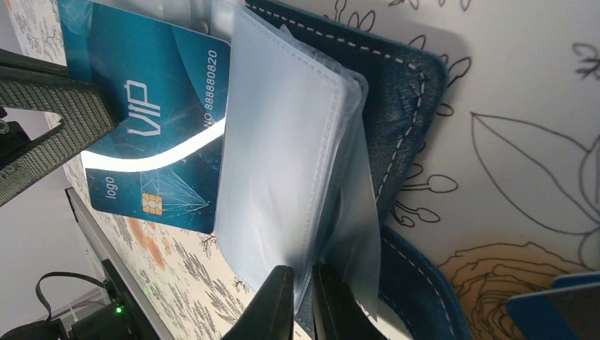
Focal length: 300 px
In the wrist camera image, what side-to-side and up-down translation aligns the tool tip with the blue credit card at (x=159, y=64)?

Jog 4.7 cm to the left and 6.2 cm up.

How far past the fingertips, in the pointing direction, is the blue credit card at (x=159, y=64)?

2.8 cm or so.

